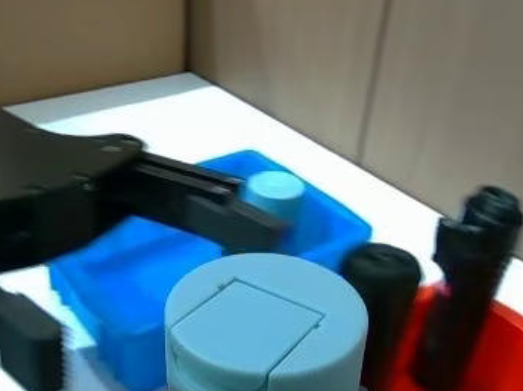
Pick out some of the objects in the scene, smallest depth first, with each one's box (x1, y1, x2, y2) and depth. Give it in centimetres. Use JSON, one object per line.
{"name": "black round lid", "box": [340, 242, 423, 294], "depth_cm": 30.1}
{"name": "light blue cap", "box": [240, 171, 305, 223], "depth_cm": 51.0}

